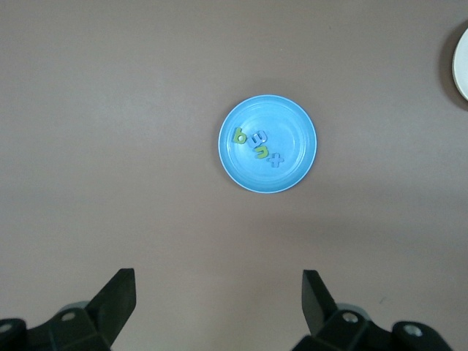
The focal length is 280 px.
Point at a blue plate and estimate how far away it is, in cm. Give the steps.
Position in the image: (267, 142)
Endpoints: (219, 144), (316, 144)
Size in the image = 316 - 219 = 97 px
Real size ~ 19.8 cm
Depth = focal length * real size / size in the image = 280 * 19.8 / 97 = 57.2 cm
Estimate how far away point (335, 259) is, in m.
0.626
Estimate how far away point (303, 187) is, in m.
0.609
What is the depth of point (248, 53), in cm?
58.0
